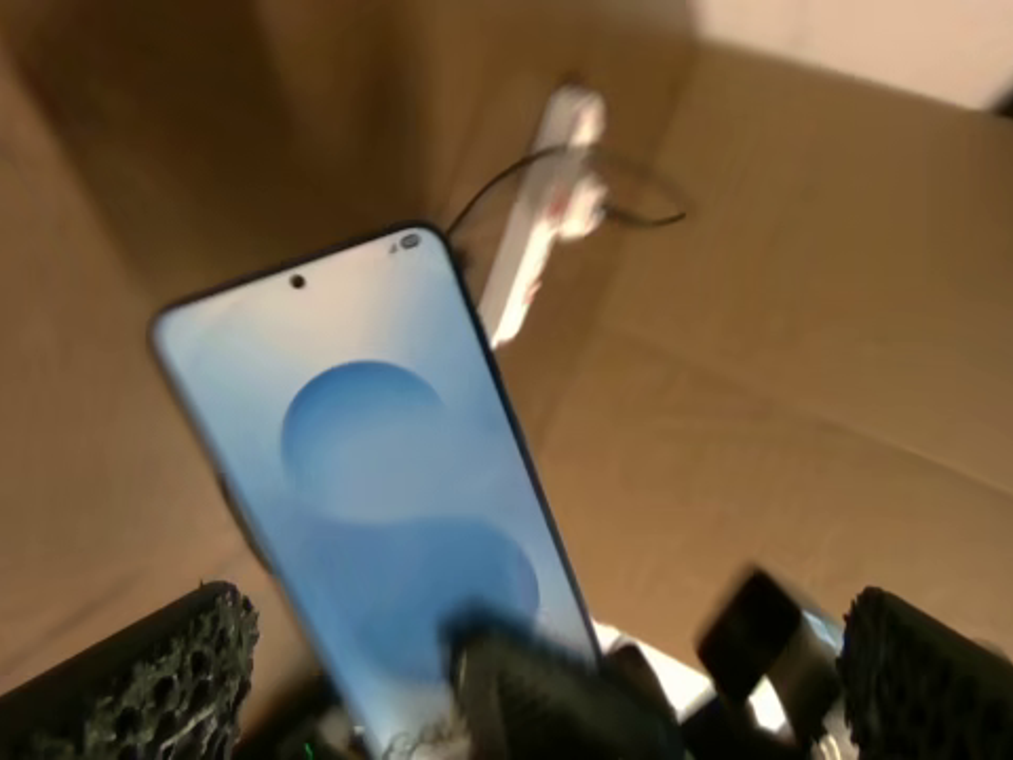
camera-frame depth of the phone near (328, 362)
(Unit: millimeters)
Somewhere near 171 mm.
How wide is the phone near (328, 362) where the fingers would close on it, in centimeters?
About 7.4 cm, judging by the image.
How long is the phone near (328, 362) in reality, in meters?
0.109 m, roughly.
